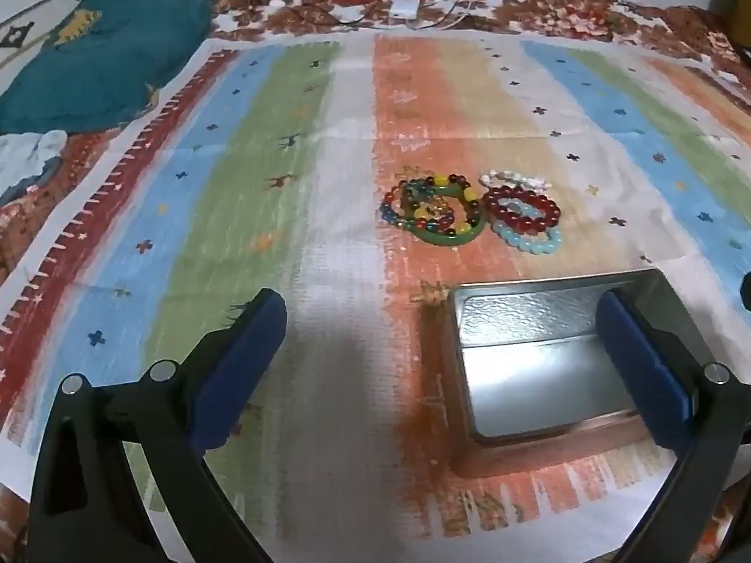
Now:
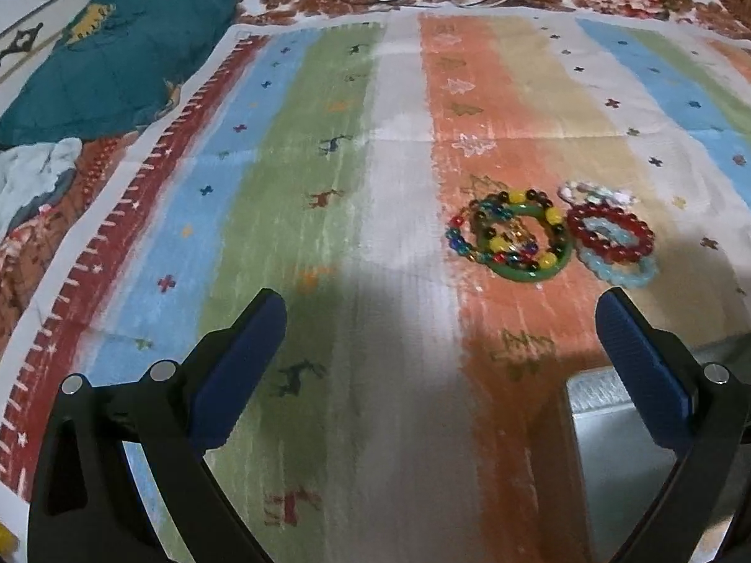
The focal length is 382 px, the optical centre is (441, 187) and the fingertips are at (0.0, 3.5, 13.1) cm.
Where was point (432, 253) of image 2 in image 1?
[367, 222]
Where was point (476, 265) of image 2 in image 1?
[402, 232]
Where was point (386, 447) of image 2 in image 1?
[318, 367]
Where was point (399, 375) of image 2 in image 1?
[331, 312]
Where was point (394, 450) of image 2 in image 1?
[324, 369]
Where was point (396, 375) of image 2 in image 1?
[329, 312]
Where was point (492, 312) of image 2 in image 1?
[413, 266]
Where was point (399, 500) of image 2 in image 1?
[326, 411]
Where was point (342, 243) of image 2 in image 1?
[293, 214]
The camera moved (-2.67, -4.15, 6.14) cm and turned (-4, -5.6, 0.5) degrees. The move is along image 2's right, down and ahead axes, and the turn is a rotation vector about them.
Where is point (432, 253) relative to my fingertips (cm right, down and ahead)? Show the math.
Match in image 1: (367, 222)
Lens distortion: small
With the camera's turn undone = (367, 222) rotated by (4, 5.6, -0.5) degrees = (406, 195)
Disparity in y = 195 - 253 = -58 px
Pixels from centre = 195 - 187 = 8 px
Depth = (focal length * move down - pixels from centre * move ahead) / disparity = (382 * (-4.15) - 8 * 6.14) / (-58) = (-1585.3 - 49.12) / (-58) = -1634.42 / (-58) = 28.2 cm
Right of the camera = (x - centre x) * depth / focal length = (432 - 441) * 28.2 / 382 = -0.7 cm
Down from the camera = (y - centre y) * depth / focal length = (253 - 187) * 28.2 / 382 = 4.9 cm
Offset = (right, down, depth) - fingertips = (-0.7, 4.9, 28.2) - (0.0, 3.5, 13.1) = (-0.7, 1.4, 15.1) cm
Would closing now pinch that exact spot? no
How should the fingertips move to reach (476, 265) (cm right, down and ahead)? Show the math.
Match in image 1: (402, 232)
Lens distortion: small
With the camera's turn undone = (402, 232) rotated by (4, 5.6, -0.5) degrees = (440, 205)
Disparity in y = 205 - 265 = -60 px
Pixels from centre = 205 - 187 = 18 px
Depth = (focal length * move down - pixels from centre * move ahead) / disparity = (382 * (-4.15) - 18 * 6.14) / (-60) = (-1585.3 - 110.52) / (-60) = -1695.82 / (-60) = 28.3 cm
Right of the camera = (x - centre x) * depth / focal length = (476 - 441) * 28.3 / 382 = 2.6 cm
Down from the camera = (y - centre y) * depth / focal length = (265 - 187) * 28.3 / 382 = 5.8 cm
Offset = (right, down, depth) - fingertips = (2.6, 5.8, 28.3) - (0.0, 3.5, 13.1) = (2.6, 2.3, 15.2) cm
Would closing now pinch that exact spot? no
